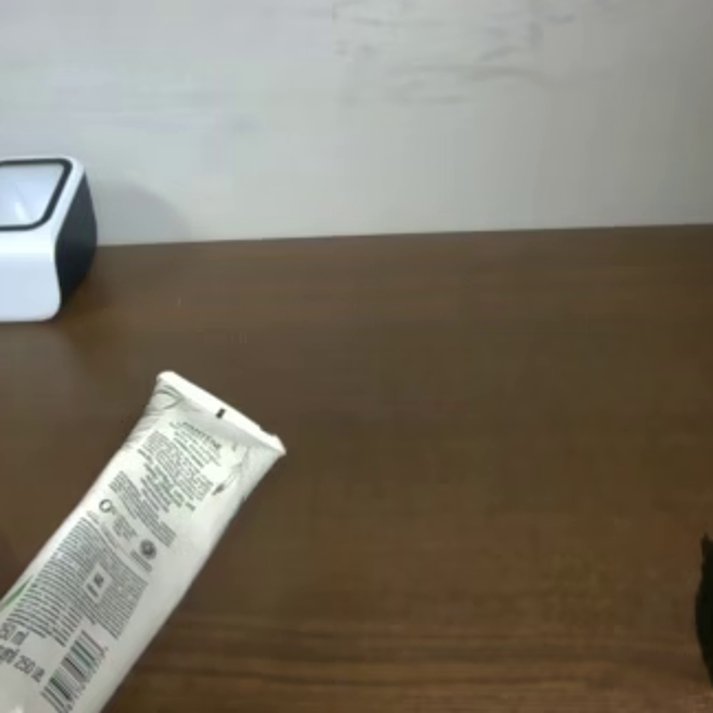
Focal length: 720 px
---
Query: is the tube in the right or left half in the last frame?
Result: left
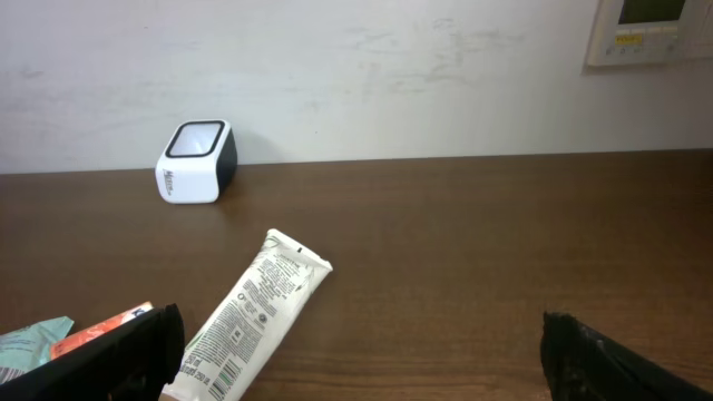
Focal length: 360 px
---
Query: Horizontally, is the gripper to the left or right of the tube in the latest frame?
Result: right
